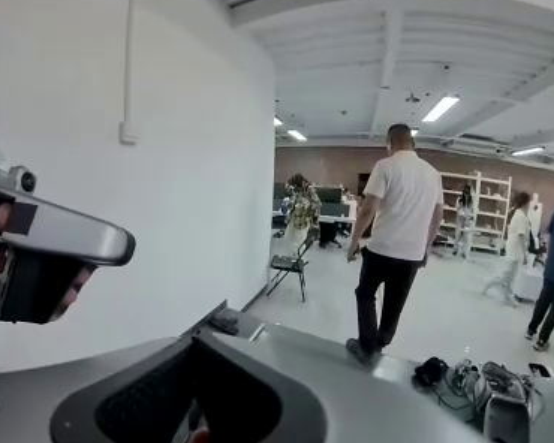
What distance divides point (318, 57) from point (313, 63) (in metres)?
0.156

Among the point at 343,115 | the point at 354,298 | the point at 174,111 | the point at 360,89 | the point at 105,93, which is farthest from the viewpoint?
the point at 343,115

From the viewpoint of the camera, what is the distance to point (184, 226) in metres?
1.286

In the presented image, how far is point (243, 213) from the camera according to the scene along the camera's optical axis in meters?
2.023

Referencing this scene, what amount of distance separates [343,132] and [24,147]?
20.203ft

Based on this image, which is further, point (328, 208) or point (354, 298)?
point (328, 208)

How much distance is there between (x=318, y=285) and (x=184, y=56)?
309.2 cm

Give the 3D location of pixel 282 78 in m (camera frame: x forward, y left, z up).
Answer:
(3.080, -0.177, 2.059)

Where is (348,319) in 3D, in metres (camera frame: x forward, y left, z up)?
(2.460, -0.819, -1.051)

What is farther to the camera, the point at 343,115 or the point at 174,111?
the point at 343,115

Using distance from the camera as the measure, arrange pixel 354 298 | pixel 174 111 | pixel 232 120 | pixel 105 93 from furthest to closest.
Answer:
1. pixel 354 298
2. pixel 232 120
3. pixel 174 111
4. pixel 105 93

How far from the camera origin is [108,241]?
0.111 m

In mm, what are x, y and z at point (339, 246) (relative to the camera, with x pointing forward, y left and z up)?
(5268, -1404, -543)

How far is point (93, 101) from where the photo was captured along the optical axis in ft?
2.101

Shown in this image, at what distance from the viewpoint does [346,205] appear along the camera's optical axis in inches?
174.60

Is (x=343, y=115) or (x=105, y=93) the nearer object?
(x=105, y=93)

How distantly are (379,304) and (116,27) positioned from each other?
11.537 feet

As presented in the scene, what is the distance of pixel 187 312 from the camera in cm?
140.6

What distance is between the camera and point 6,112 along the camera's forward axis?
1.104 feet

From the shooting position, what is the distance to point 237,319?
1740 mm

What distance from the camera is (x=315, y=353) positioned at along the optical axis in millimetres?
1491

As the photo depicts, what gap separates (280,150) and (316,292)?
158.57 inches

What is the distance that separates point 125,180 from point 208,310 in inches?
48.45
